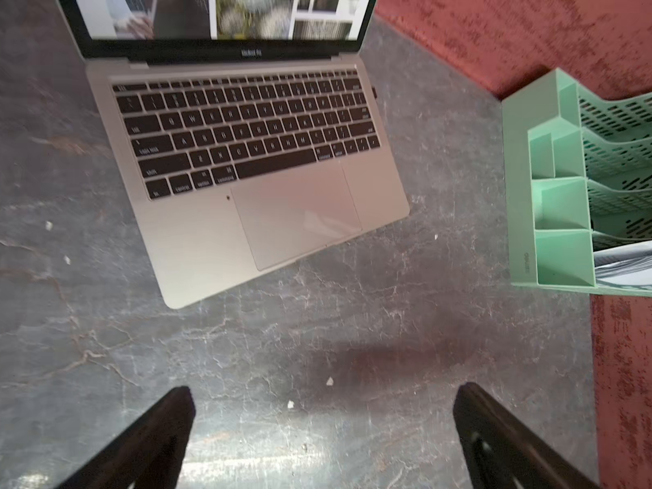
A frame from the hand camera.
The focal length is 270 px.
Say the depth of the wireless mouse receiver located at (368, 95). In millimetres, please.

369 mm

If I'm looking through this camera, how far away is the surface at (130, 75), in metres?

0.249 m

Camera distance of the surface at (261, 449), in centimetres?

26.8 cm

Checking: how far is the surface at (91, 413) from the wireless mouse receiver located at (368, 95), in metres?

0.425 m

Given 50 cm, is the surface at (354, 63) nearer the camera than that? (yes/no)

yes

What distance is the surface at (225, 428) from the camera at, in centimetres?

25.6 cm

